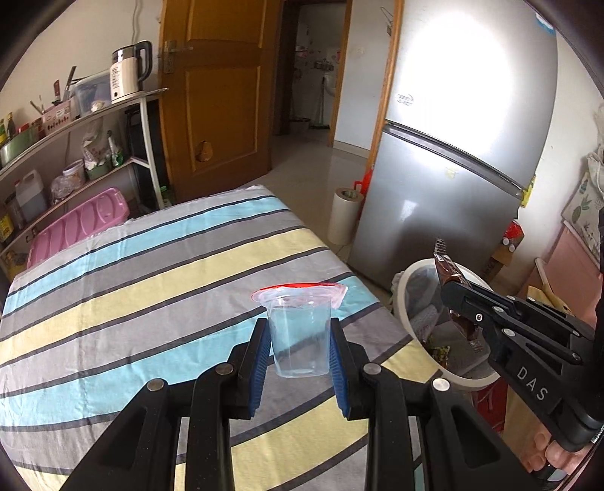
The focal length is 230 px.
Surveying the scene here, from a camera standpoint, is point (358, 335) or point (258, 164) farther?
point (258, 164)

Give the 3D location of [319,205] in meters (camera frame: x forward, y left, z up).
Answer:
(1.378, -0.121, 0.357)

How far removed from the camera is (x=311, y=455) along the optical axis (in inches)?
5.19

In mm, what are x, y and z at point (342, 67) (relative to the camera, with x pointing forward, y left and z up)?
(1713, -442, 2030)

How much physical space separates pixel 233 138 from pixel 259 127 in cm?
22.7

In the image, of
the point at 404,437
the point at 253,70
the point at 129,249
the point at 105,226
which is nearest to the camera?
the point at 404,437

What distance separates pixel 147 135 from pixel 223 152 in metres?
0.567

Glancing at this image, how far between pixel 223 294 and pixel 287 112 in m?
2.990

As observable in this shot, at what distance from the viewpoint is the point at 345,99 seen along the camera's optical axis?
194.4 cm

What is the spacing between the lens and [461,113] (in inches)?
15.85

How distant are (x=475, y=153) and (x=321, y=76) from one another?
136.01 inches

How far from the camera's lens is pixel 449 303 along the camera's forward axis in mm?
132

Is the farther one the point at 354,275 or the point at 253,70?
the point at 253,70

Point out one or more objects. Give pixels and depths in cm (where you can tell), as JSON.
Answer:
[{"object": "clear cup", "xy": [299, 336]}, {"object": "striped tablecloth", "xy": [150, 302], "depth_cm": 21.6}]

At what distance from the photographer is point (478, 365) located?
0.294 meters

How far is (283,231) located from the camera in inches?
12.57

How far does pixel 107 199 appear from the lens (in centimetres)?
71.5

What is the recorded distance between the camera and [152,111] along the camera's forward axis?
77.1 cm
